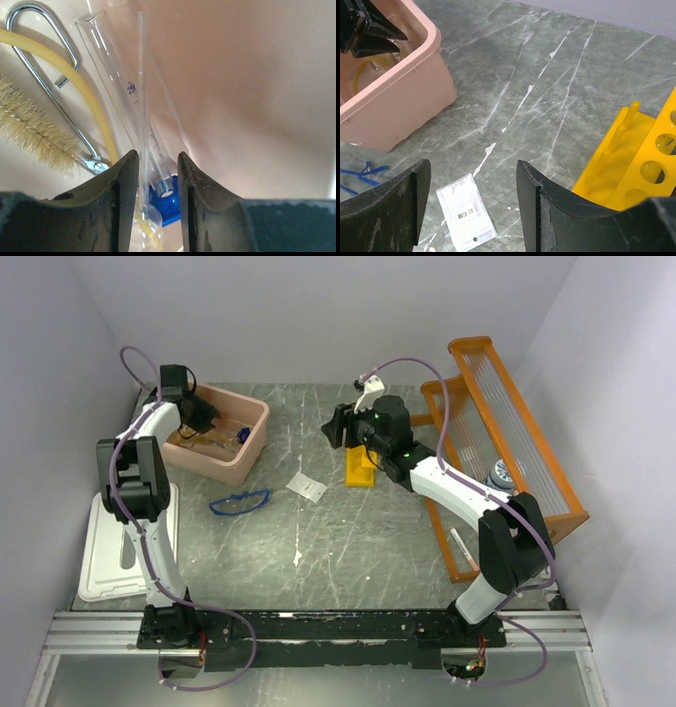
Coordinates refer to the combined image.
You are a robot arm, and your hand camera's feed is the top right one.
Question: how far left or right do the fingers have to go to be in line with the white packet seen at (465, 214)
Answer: Left: 1.9 cm.

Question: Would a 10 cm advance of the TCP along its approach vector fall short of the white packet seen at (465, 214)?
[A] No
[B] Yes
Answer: [A] No

